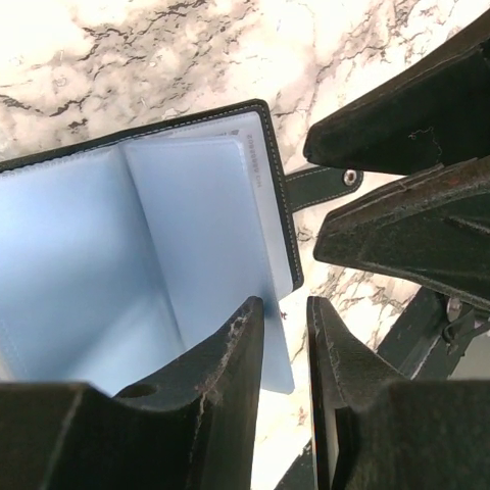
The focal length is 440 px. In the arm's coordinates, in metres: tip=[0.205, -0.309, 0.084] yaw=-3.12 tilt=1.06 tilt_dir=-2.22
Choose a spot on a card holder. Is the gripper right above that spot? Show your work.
Card holder: pixel (68, 255)
Spot straight below the gripper: (279, 304)
Gap right in the picture ≈ -0.047 m
Gap up in the picture ≈ 0.016 m
Picture right, in the arm's axes = (cos(yaw), sin(yaw)) = (cos(-3.12), sin(-3.12)) = (-1.000, -0.022)
Picture up, in the arm's axes = (-sin(yaw), cos(yaw)) = (0.022, -1.000)
Move = gap right × picture right + gap up × picture up = -0.047 × (-1.000, -0.022) + 0.016 × (0.022, -1.000) = (0.047, -0.015) m
Goal = tip + move = (0.205, -0.309) + (0.047, -0.015) = (0.252, -0.324) m
Length of the move = √(0.047² + (-0.015)²) = 0.049 m
Lined up (within 0.02 m)? 0.049 ≥ 0.02, so no
